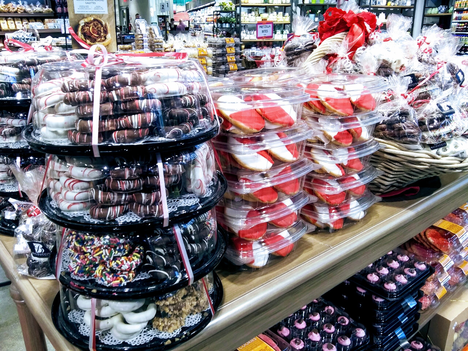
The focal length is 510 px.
what depth is the white iced cookie near [252, 158] at
(Unit: cm) Tell me briefly.
About 96.9cm.
The stacked bakery boxes near [262, 165] and the packaged cookie tray near [121, 106]: which is further from the camera? Tell me briefly.
the stacked bakery boxes
Say how far the black plastic tray near [118, 147] is from the packaged cookie tray near [121, 106]. (Unit: cm) Tell me briefly.
About 6.1cm.
Depth to the surface at [103, 173], please. (Unit: cm) Answer in a sentence.
The depth is 75.5cm.
